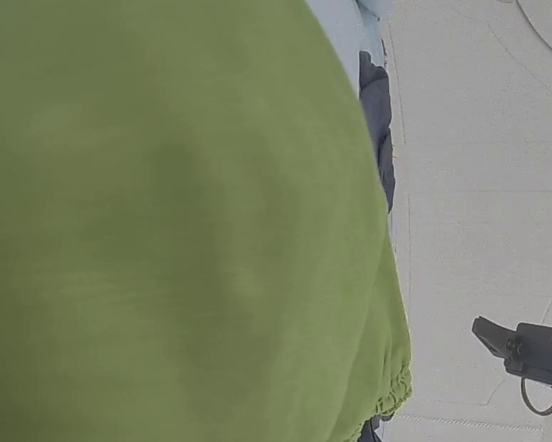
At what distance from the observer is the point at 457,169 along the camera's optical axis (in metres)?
0.923

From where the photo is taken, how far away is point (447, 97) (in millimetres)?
996

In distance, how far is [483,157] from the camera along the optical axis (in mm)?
908

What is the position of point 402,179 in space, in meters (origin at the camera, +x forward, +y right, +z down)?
(0.967, 0.322, -0.114)

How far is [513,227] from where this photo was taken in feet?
2.719

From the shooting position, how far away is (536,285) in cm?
76.7

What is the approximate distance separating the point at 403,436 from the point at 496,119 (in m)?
0.819

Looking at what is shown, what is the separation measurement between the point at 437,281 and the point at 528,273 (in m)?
0.214

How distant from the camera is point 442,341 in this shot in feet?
2.621

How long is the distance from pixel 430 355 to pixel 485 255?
0.265m

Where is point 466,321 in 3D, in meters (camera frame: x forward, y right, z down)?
(0.799, 0.444, 0.205)

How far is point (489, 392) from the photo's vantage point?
2.366 ft

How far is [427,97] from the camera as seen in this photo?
1018mm

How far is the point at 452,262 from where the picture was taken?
2.803 feet

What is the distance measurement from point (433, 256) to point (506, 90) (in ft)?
1.653

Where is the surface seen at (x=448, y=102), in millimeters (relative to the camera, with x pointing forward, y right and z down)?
(990, 461, -330)
